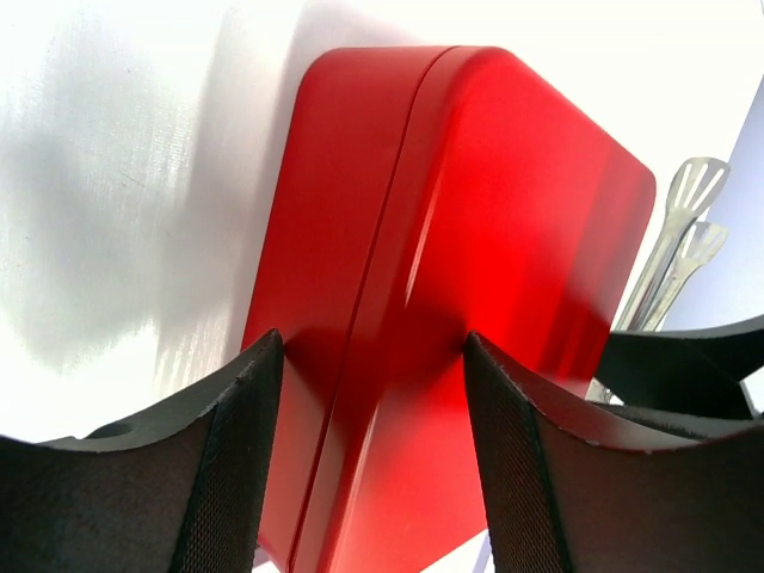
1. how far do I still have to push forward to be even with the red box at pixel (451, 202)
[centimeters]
1.6
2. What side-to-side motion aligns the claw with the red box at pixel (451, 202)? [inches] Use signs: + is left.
-0.9
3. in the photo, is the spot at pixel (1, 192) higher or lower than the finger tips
higher
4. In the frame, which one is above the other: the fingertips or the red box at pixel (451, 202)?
the red box at pixel (451, 202)
